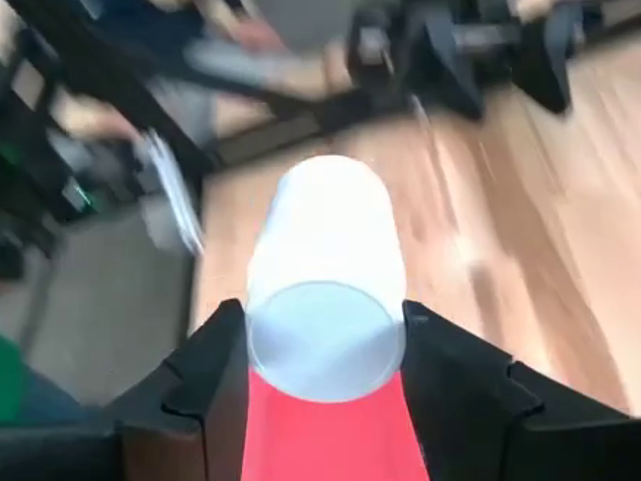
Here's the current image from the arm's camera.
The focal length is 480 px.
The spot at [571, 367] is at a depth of 39 cm.
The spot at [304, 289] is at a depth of 10 cm.
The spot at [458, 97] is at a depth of 32 cm.
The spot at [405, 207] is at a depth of 53 cm.
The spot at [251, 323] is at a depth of 10 cm.
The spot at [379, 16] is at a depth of 33 cm.
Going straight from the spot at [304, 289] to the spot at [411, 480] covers 36 cm.
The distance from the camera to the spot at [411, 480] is 39 cm.
